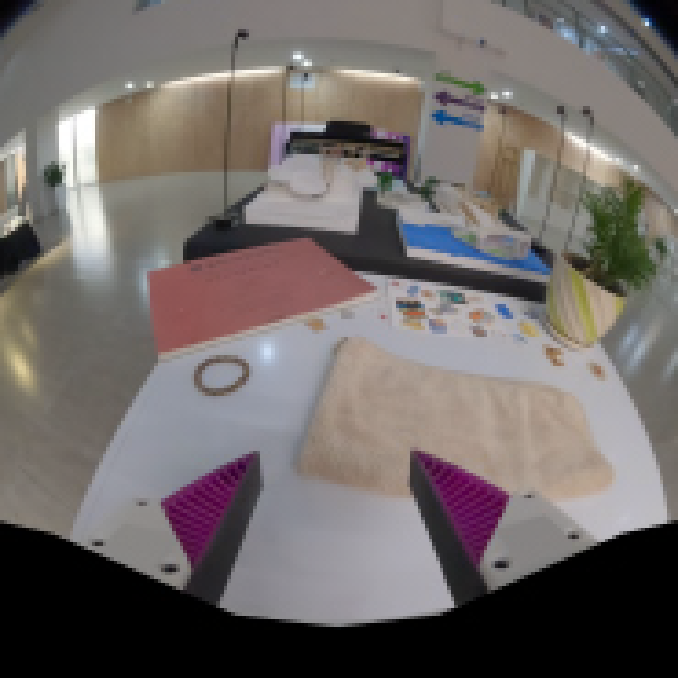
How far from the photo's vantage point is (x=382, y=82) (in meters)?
3.912

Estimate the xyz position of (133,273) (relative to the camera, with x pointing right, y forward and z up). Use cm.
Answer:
(-162.2, 212.0, 51.8)

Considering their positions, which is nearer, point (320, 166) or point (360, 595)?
point (360, 595)

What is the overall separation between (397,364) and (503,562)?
34.4 centimetres

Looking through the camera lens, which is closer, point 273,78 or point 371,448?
point 371,448

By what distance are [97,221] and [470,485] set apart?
461.2cm

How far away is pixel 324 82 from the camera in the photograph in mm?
3981

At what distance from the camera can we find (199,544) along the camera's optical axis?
77 millimetres

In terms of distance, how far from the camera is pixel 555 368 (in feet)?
1.518

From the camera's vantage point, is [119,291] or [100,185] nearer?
[119,291]

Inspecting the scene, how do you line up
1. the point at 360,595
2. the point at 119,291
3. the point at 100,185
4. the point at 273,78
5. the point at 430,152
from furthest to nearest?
the point at 100,185, the point at 273,78, the point at 430,152, the point at 119,291, the point at 360,595

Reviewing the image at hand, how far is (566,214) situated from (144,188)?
7603 millimetres

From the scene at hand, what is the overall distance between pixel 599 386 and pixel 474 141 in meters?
3.316

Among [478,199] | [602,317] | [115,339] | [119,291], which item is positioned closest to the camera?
[602,317]

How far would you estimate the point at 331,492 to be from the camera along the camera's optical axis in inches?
11.15

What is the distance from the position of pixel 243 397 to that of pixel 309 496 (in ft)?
0.474

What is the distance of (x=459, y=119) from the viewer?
260.7cm

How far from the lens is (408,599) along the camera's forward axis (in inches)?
7.88

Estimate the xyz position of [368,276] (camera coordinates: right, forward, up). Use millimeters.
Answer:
(58, 622, 123)

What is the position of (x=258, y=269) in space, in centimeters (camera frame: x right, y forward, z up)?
(-15.2, 58.4, 13.2)

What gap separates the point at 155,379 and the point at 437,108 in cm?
356.7

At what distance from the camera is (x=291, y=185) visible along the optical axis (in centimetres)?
87.5

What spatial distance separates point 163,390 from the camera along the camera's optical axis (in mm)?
354
